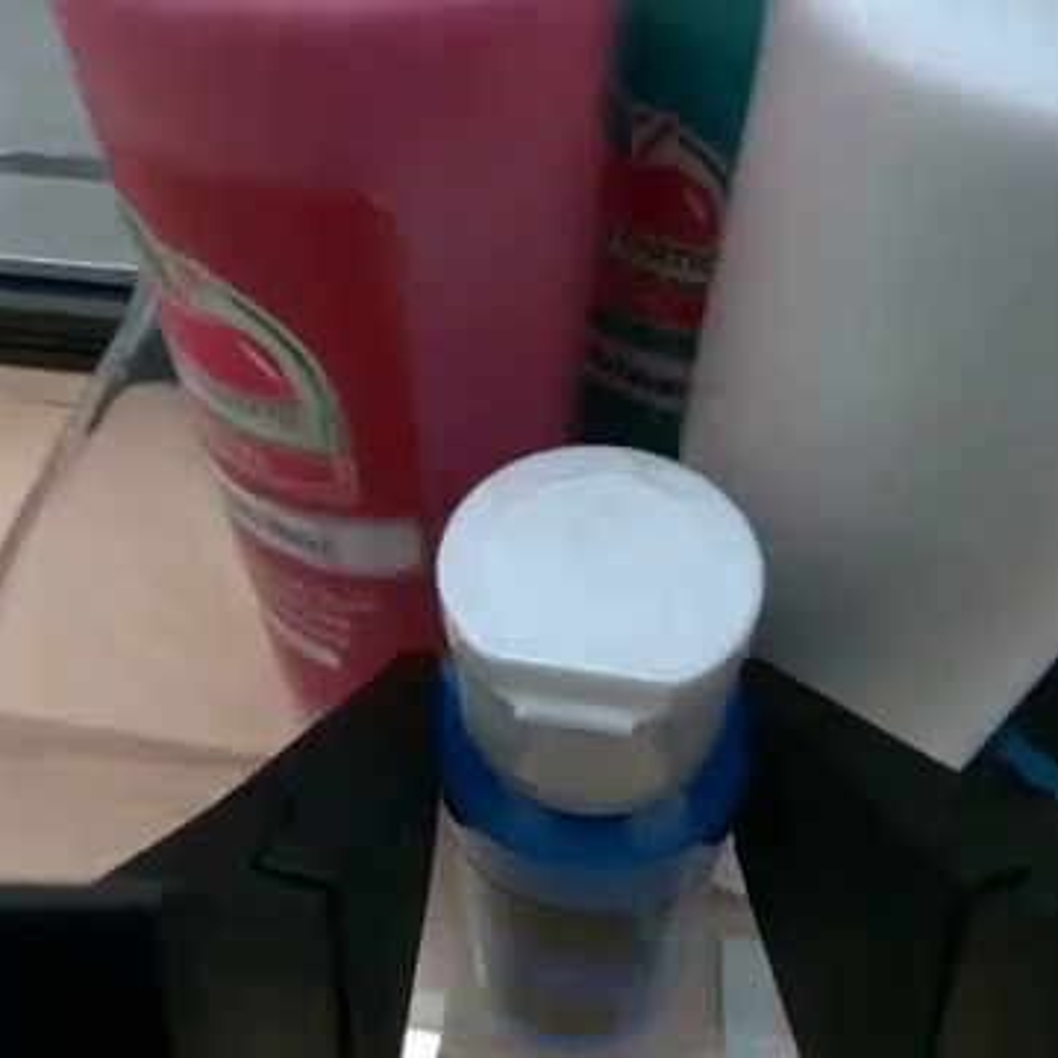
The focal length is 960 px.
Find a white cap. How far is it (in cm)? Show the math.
Position in the image: (598, 553)
Edges: (601, 448), (601, 812)
Size in pixels = 812 - 448 = 364 px
Physical size ~ 3.2 cm
Depth = focal length * physical size / size in pixels = 960 * 3.2 / 364 = 8.4 cm
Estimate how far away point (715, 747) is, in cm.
8.9
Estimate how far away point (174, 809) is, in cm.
17.6
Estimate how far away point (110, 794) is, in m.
0.178
